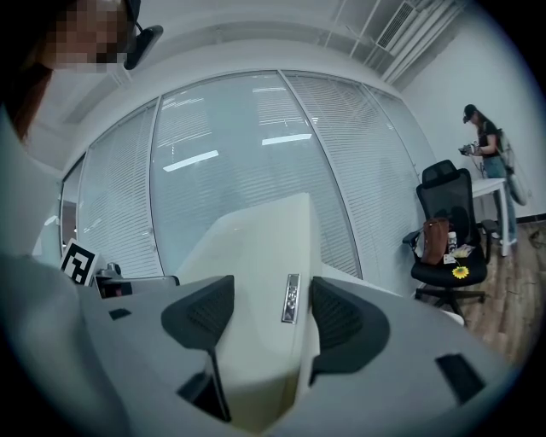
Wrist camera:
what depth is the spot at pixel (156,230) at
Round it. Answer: About 54 centimetres.
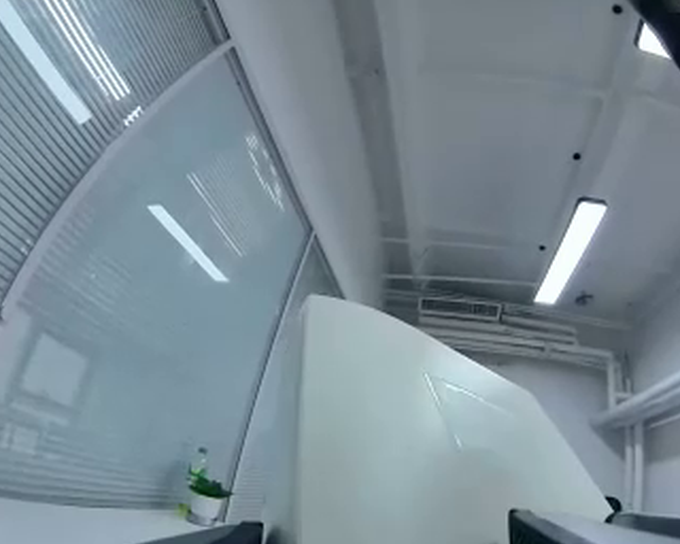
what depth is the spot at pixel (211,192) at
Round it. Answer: About 117 centimetres.
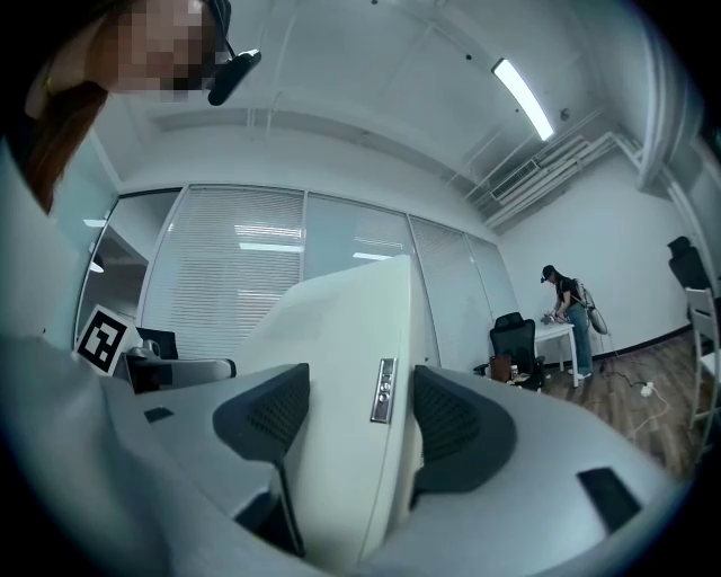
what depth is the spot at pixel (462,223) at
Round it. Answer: About 218 centimetres.
